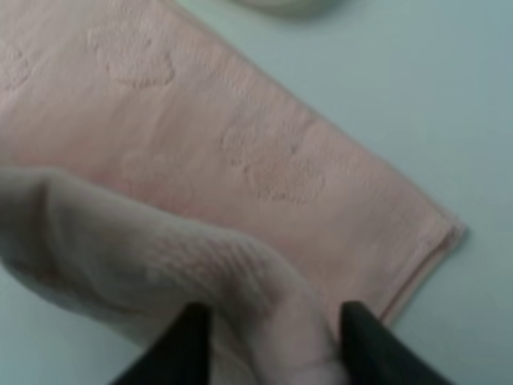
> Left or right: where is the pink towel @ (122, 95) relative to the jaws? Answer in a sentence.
The lateral correction needed for the pink towel @ (122, 95) is to the left.
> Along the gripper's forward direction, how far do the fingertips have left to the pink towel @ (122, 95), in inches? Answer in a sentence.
The fingertips would draw level with the pink towel @ (122, 95) after a forward move of 5.2 in.
